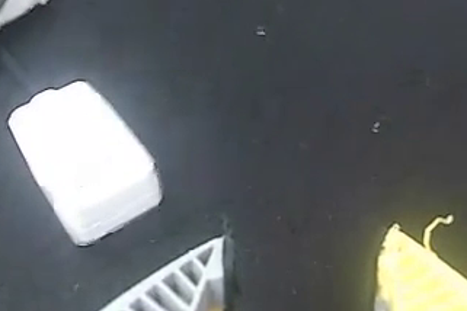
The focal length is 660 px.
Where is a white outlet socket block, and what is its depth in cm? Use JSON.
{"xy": [85, 162], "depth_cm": 20.0}
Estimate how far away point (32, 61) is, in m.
0.253
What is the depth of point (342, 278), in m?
0.206
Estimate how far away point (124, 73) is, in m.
0.253
